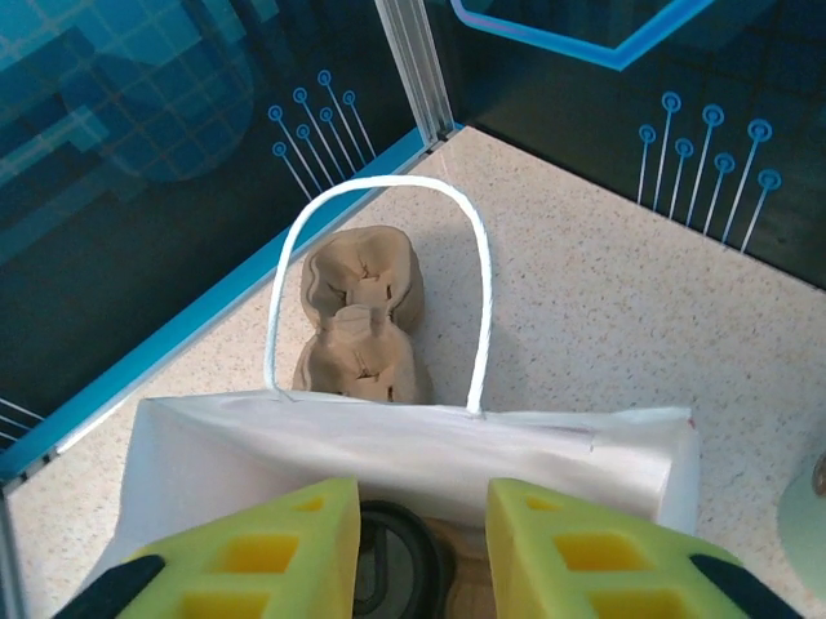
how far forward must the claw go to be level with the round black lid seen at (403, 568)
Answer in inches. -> 5.0
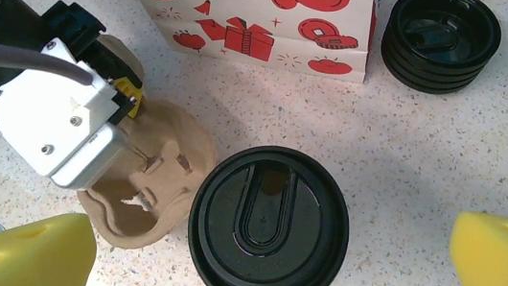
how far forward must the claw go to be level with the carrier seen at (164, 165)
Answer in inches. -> 7.2
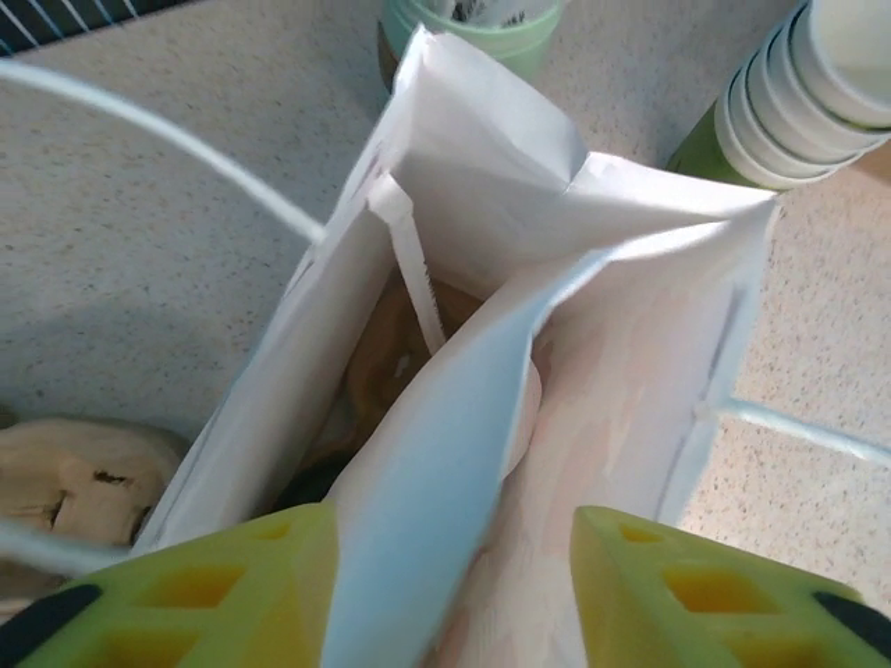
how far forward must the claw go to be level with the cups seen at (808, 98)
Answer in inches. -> 9.3
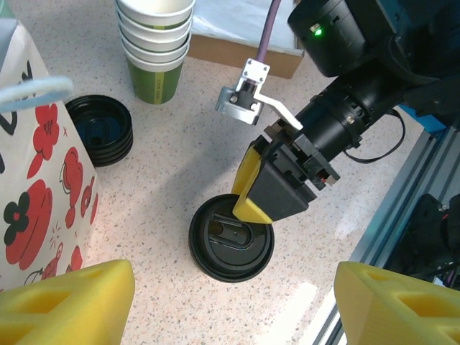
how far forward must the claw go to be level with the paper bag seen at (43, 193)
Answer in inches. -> 3.8
